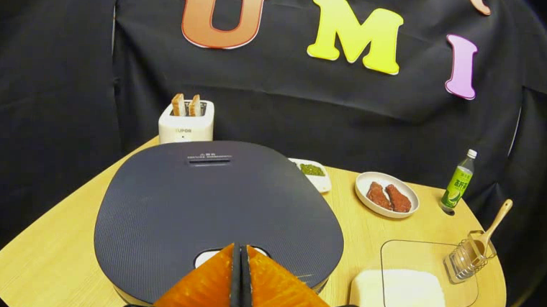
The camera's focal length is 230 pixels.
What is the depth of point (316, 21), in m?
0.576
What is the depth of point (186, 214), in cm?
19.0
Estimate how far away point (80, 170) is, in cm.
69.6
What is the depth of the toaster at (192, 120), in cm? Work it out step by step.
Physical span ≈ 11.9 cm
Edge pixels: (158, 123), (213, 119)
Span in pixels = √((213 - 158)² + (123 - 119)²) = 55 px
Distance from the camera = focal length × physical span / span in pixels = 230 × 11.9 / 55 = 49.8 cm
